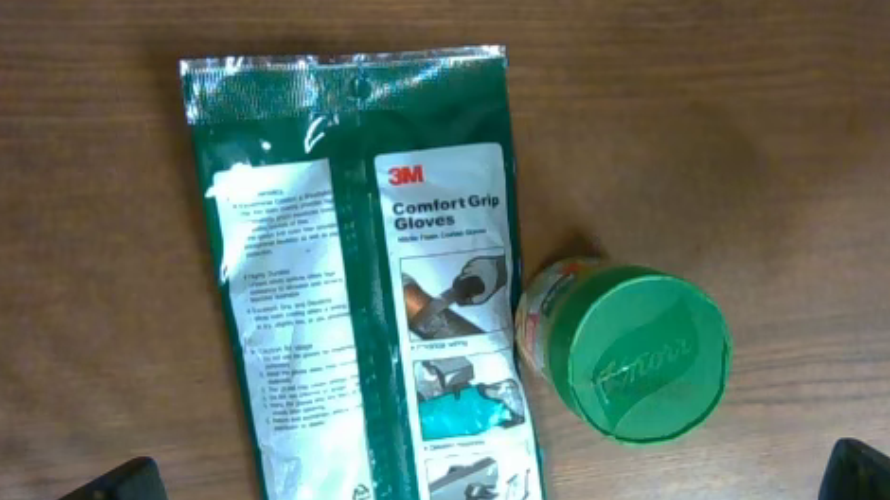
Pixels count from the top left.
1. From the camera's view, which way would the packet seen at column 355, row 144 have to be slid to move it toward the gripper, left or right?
right
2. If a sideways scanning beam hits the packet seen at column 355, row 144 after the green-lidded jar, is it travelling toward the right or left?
left
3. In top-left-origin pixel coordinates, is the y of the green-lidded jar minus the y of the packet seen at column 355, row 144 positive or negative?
positive
